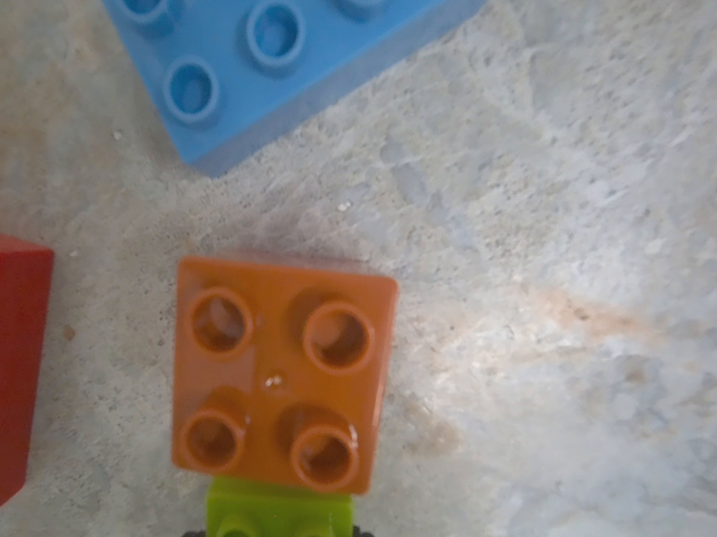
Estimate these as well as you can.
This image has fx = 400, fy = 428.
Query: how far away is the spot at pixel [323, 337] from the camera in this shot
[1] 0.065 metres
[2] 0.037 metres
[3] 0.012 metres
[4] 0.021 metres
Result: [1]
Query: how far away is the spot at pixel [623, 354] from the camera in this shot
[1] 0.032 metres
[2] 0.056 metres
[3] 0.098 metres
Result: [3]
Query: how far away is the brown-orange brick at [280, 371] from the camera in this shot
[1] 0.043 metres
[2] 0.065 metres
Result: [2]
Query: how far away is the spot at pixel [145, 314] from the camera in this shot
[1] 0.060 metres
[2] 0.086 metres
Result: [2]
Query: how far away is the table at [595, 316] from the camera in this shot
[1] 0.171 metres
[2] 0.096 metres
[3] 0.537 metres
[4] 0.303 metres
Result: [2]
